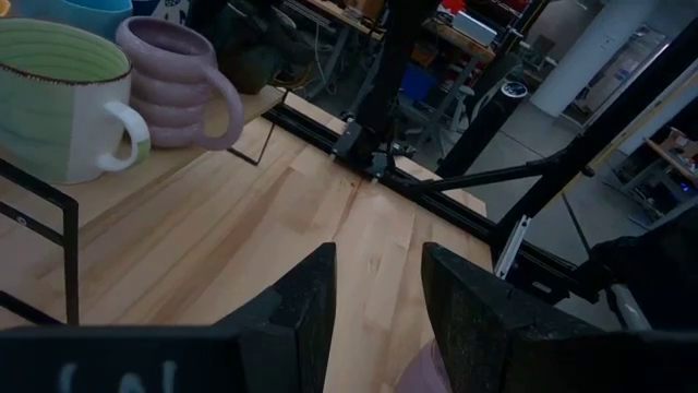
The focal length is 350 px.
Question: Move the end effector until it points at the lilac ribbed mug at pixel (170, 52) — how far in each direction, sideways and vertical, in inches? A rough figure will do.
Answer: 7 to the left / 3 up

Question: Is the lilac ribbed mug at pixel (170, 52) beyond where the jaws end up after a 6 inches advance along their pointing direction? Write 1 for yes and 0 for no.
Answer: 1

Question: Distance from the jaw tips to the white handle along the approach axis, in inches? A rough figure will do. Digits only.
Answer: 7

